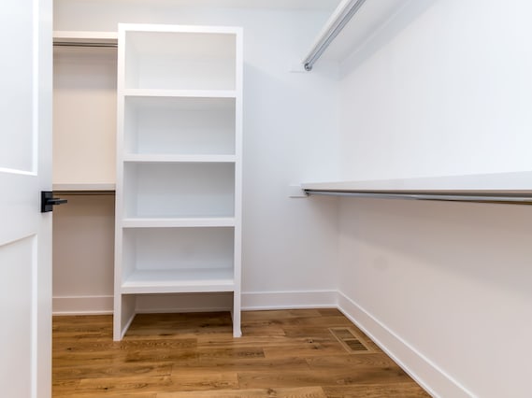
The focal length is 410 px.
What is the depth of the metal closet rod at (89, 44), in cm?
233.4
